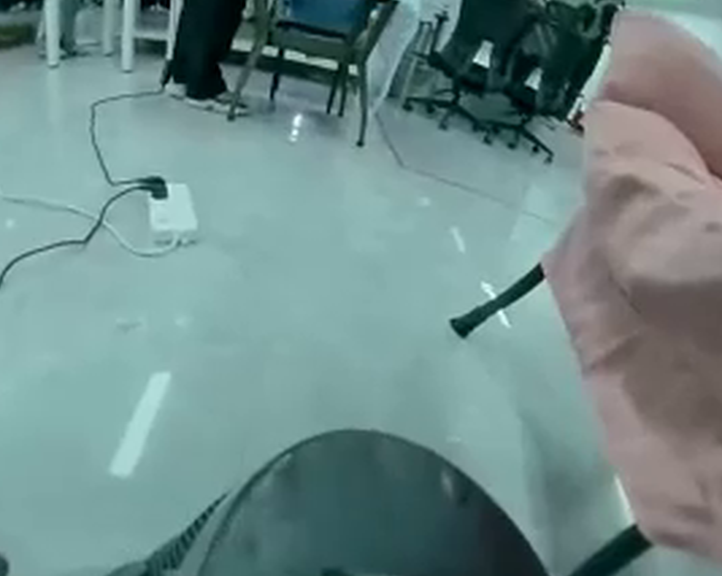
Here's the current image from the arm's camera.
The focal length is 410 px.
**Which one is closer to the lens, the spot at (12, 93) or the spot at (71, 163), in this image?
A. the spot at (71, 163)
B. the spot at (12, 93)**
A.

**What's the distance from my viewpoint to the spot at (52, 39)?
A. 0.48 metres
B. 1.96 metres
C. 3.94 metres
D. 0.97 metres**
B.

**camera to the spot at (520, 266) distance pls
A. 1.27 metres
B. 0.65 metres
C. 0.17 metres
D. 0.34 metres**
A.

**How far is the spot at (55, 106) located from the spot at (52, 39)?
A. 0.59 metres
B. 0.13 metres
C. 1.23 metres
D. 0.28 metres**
C.

